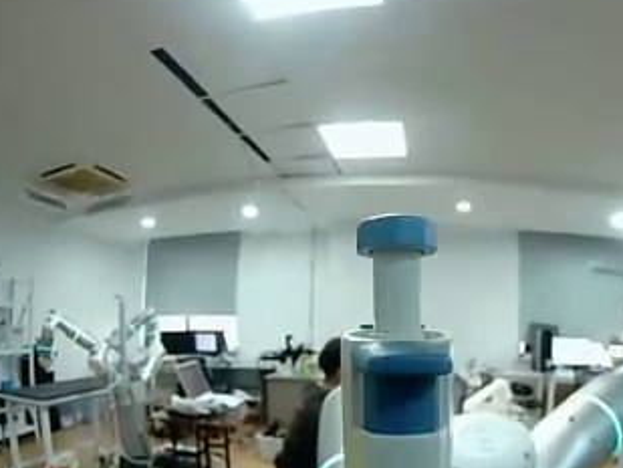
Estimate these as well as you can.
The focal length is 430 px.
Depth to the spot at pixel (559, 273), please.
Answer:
It's about 483.3 cm away.
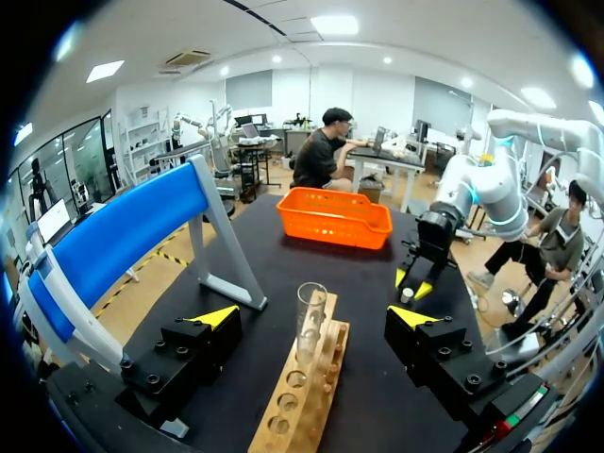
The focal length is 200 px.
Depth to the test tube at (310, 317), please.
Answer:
It's about 15.0 cm away.
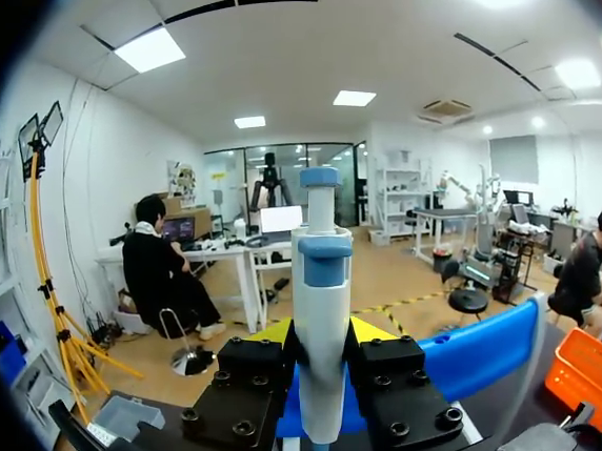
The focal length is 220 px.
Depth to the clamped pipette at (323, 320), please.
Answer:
It's about 8.9 cm away.
